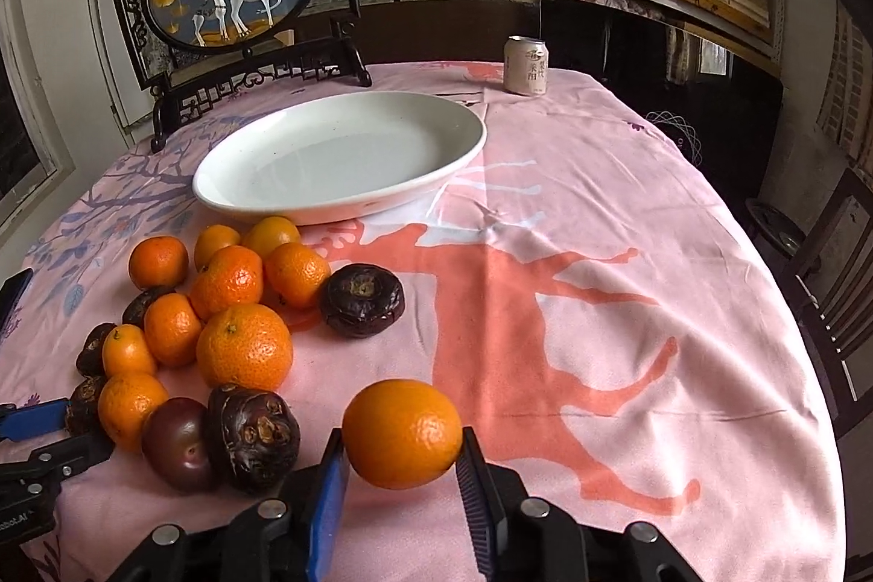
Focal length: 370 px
A gripper closing on the orange @ (402, 426) needs an opening of about 3.4 cm.
The white plate @ (355, 154) lies at a distance from the orange @ (402, 426) of about 28.6 cm.
Between the smooth dark red fruit @ (174, 447) and the white plate @ (355, 154), the lens is nearest to the smooth dark red fruit.
